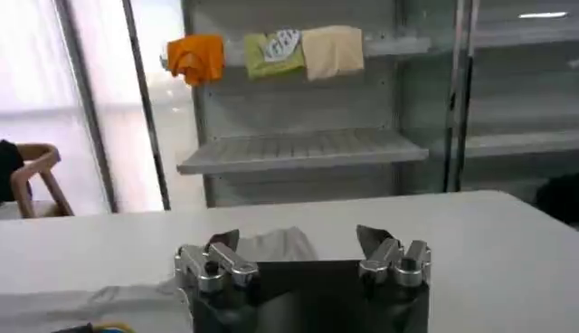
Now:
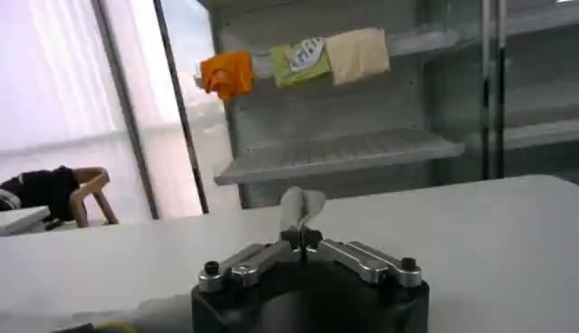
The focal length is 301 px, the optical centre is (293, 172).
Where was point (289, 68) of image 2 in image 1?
[262, 58]
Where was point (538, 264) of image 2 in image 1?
[491, 286]
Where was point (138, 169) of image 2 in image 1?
[94, 150]
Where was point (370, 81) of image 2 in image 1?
[343, 78]
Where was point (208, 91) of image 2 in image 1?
[174, 74]
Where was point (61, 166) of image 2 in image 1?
[3, 141]
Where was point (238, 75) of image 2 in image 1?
[208, 61]
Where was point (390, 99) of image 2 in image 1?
[362, 97]
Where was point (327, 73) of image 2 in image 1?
[300, 68]
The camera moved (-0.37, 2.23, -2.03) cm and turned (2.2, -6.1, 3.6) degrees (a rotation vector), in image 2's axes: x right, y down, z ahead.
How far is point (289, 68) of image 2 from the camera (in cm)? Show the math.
Same point in image 1: (262, 58)
Lens distortion: small
With the camera's turn undone = (262, 58) rotated by (-2.2, 6.1, -3.6) degrees = (288, 73)
Shift in y = 73 − 68 = 5 px, too small to triangulate
Depth by eye ≈ 101.2 cm
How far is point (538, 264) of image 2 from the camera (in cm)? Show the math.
Same point in image 1: (491, 286)
Lens distortion: small
With the camera's turn undone = (491, 286) rotated by (-2.2, 6.1, -3.6) degrees = (552, 295)
Shift in y = 295 − 264 = 31 px
Pixels from centre = 295 − 172 = 123 px
Depth = (focal length × move down − pixels from centre × move ahead) / shift = (301 × 2.23 − 123 × (-2.03)) / 31 = (671.23 − (-249.69)) / 31 = 920.92 / 31 = 29.7 cm
